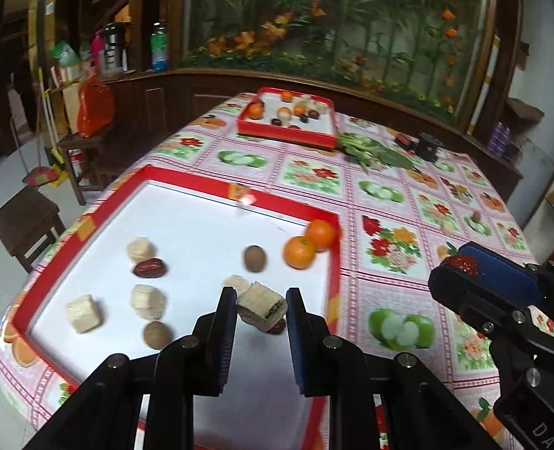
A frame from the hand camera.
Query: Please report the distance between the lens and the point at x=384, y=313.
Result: roughly 21.4 cm
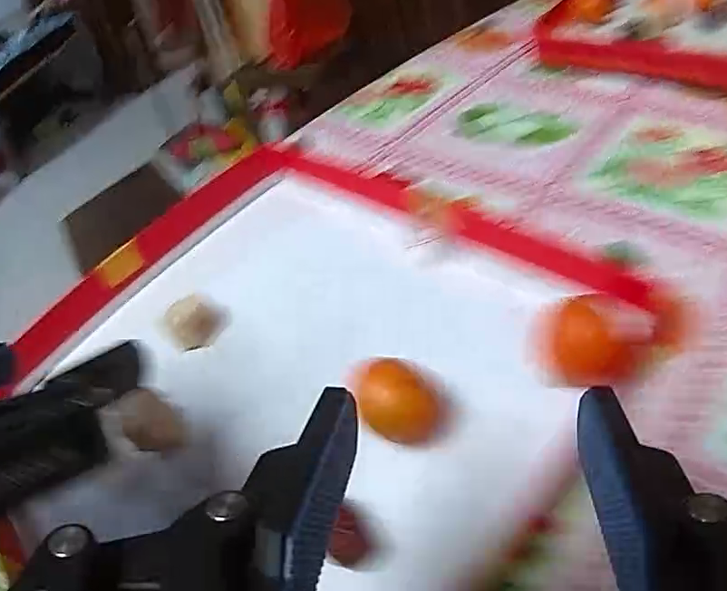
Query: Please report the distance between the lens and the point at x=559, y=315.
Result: roughly 18.2 cm
